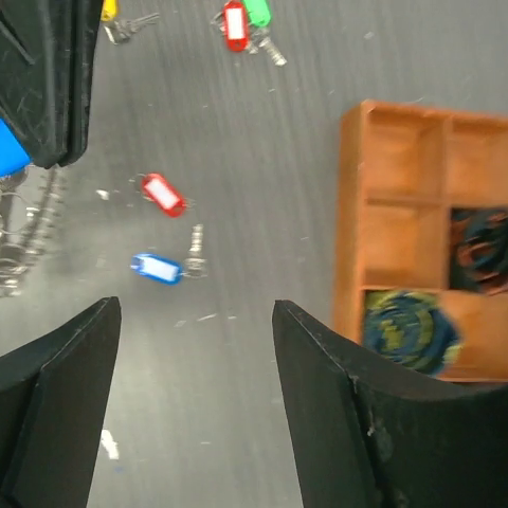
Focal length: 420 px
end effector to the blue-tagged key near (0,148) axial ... 6cm
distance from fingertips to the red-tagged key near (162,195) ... 26cm
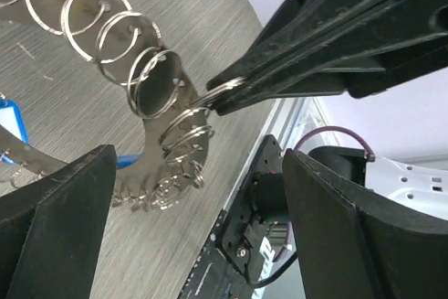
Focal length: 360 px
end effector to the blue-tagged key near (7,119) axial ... 8cm
